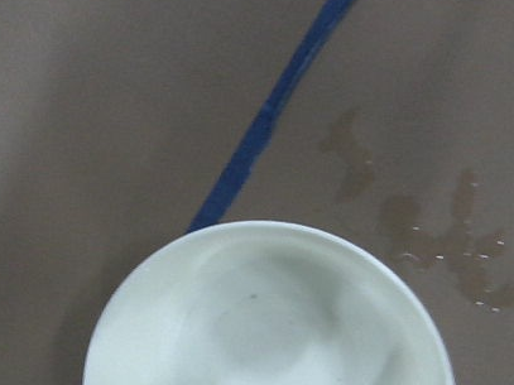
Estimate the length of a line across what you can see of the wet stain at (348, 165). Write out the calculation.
Physical size ≈ 3.1 cm
Endpoints: (335, 120), (358, 195)
Size in pixels = √((358 - 335)² + (195 - 120)²) = 78 px
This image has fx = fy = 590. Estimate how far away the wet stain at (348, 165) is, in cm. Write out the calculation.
Distance from the camera = focal length × physical size / size in pixels = 590 × 3.1 / 78 = 23.4 cm
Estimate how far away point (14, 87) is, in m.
0.25
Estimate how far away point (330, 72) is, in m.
0.23
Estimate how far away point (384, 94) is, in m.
0.23
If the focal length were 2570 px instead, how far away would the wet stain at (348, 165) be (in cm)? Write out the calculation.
Distance from the camera = focal length × physical size / size in pixels = 2570 × 3.1 / 78 = 102.1 cm
